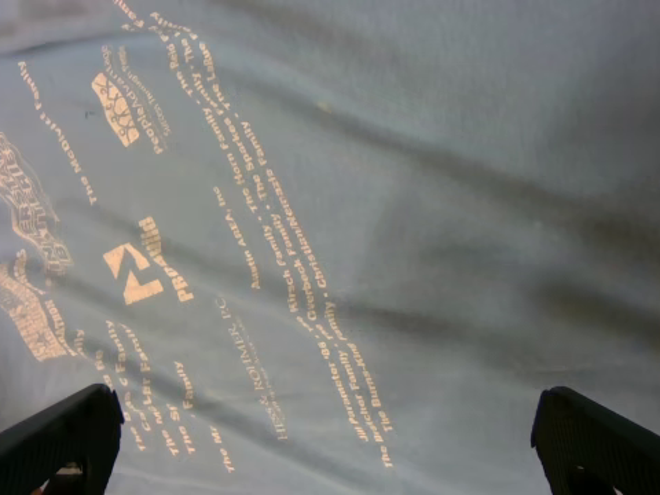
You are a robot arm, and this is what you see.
Between pixel column 349, row 348 and pixel column 553, row 348, which is further from where the shot was taken? Pixel column 349, row 348.
i need the depth for pixel column 657, row 139 13.5 centimetres.
Is the distance from the camera to pixel column 395, row 348 smaller than the distance from the camera to pixel column 648, row 455? No.
How far from the camera would you say pixel column 216, row 411 is? 27.7 centimetres.
